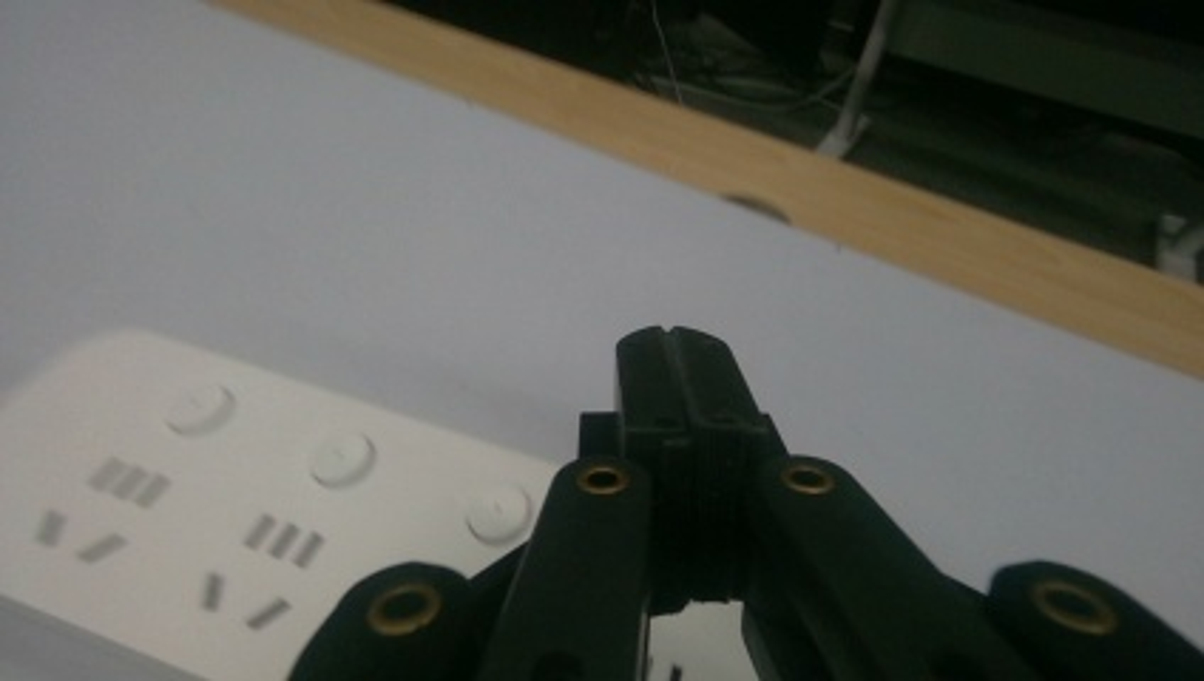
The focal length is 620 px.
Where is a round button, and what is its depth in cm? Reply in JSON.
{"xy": [339, 461], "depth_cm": 13.6}
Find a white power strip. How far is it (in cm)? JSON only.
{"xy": [214, 489], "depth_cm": 13.0}
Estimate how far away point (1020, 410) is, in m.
0.20
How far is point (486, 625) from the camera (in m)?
0.06
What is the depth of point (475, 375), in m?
0.19
